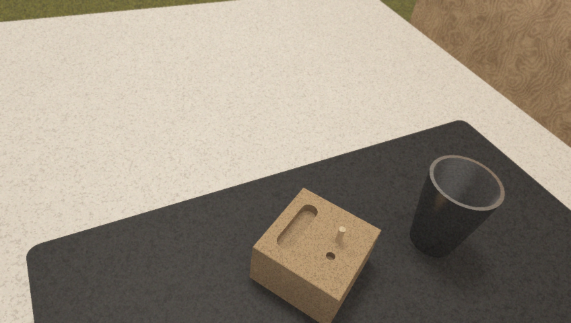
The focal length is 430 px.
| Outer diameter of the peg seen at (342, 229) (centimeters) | 0.5 |
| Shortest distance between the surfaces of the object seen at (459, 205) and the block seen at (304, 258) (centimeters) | 4.1 |
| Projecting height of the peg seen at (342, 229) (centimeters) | 1.4 |
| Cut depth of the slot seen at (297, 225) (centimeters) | 0.8 |
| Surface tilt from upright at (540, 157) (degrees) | 90 |
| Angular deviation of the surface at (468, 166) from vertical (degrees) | 4 |
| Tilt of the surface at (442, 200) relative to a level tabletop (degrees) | 86 |
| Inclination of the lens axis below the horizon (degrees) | 44 |
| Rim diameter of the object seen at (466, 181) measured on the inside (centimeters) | 5.1 |
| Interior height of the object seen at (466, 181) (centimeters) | 6.6 |
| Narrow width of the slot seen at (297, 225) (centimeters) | 1.3 |
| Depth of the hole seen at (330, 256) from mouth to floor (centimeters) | 0.6 |
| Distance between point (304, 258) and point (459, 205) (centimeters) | 11.7 |
